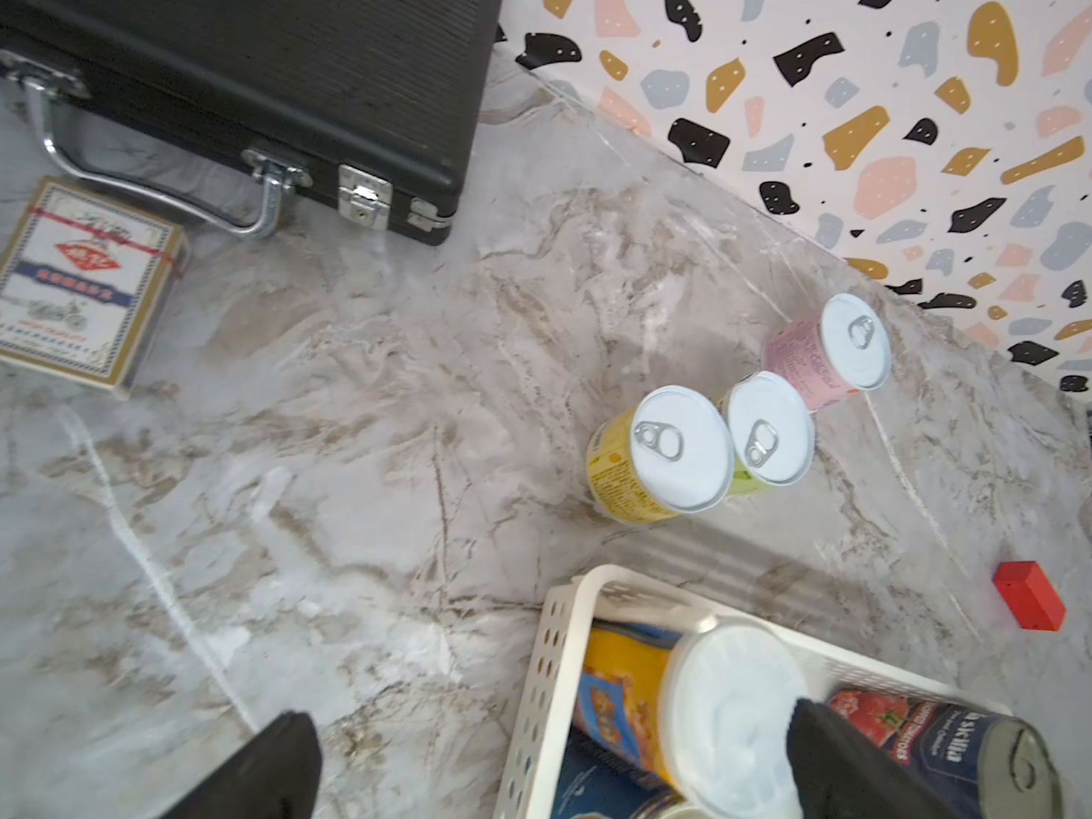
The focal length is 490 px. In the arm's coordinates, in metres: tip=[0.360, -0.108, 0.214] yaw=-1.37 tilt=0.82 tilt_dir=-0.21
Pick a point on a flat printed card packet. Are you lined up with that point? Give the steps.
Flat printed card packet: at (71, 285)
Where the gripper would land if lowered vertically: (412, 646)
Gap right in the picture ≈ -0.171 m
Gap up in the picture ≈ 0.159 m
Picture right, in the arm's axes = (cos(yaw), sin(yaw)) = (cos(-1.37), sin(-1.37)) = (0.199, -0.980)
Picture up, in the arm's axes = (-sin(yaw), cos(yaw)) = (0.980, 0.199)
Move = gap right · picture right + gap up · picture up = -0.171 · (0.199, -0.980) + 0.159 · (0.980, 0.199) = (0.122, 0.199) m
Target = tip + move = (0.360, -0.108) + (0.122, 0.199) = (0.482, 0.091) m
Distance to move = √(0.122² + 0.199²) = 0.233 m
Lined up (within 0.02 m)? 0.233 ≥ 0.02, so no
